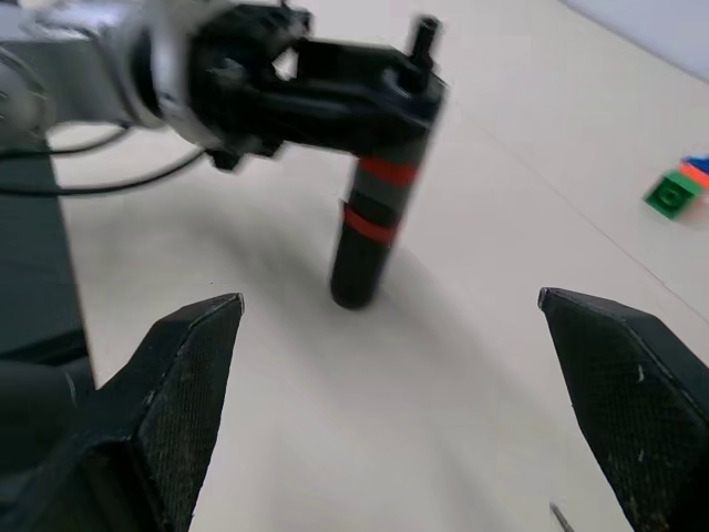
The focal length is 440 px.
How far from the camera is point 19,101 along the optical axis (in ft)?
0.677

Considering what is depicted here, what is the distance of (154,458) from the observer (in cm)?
5.9

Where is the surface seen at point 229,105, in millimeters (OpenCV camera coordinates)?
(-51, -69, 185)

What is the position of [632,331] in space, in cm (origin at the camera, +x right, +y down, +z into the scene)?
(4.7, 1.1, 7.2)

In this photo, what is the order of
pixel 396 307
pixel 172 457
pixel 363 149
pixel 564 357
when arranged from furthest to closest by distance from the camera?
pixel 396 307 → pixel 363 149 → pixel 564 357 → pixel 172 457

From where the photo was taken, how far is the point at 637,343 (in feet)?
0.228

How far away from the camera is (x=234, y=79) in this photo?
0.182 m

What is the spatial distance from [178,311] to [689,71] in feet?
2.678

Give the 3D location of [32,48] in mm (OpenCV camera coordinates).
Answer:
(-148, -102, 201)

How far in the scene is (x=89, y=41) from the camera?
7.90 inches

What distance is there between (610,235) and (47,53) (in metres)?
0.423

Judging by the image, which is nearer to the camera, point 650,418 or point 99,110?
point 650,418

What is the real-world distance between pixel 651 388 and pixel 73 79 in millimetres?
259

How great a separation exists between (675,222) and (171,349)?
0.482 m

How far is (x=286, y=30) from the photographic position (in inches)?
7.80

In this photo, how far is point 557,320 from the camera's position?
0.096 meters

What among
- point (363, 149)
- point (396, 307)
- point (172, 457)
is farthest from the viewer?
point (396, 307)

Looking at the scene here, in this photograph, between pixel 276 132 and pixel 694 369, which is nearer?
pixel 694 369

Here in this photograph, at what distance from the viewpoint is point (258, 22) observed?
18.8 cm

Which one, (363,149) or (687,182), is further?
(687,182)

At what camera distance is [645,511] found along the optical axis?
0.218 feet

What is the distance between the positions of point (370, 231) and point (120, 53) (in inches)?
5.81

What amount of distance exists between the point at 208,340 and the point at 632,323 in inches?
2.94
